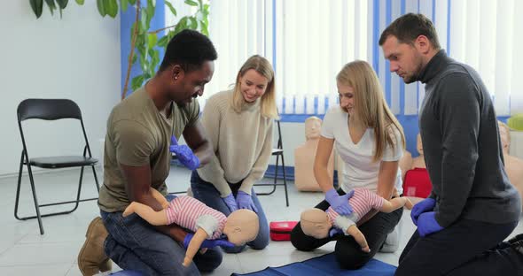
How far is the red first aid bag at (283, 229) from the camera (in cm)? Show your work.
Edge pixels: (269, 223), (297, 223)
Physical span: about 15.0 cm
Span in the image = 297 - 269 = 28 px
Focal length: about 480 px
Depth = focal length * physical span / span in the image = 480 * 15.0 / 28 = 257.1 cm
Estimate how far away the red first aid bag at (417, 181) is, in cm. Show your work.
Edge pixels: (417, 167), (417, 197)
Physical span: about 20.9 cm
Span in the image = 197 - 167 = 30 px
Depth = focal length * physical span / span in the image = 480 * 20.9 / 30 = 334.4 cm
